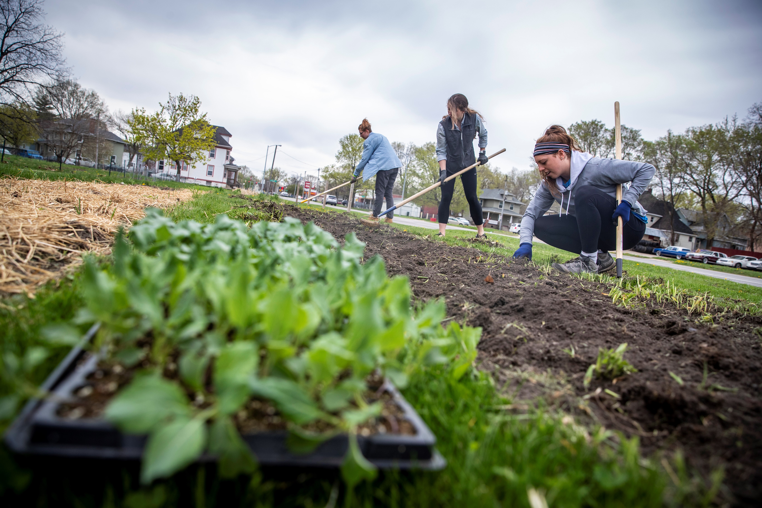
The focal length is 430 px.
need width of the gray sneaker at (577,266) I'd estimate 0.10 m.
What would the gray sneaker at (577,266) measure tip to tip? My estimate is 0.28 m.
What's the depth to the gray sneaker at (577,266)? I'd say 2.74 m.
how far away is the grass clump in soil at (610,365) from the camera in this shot Roughly 1.28 m from the viewpoint.
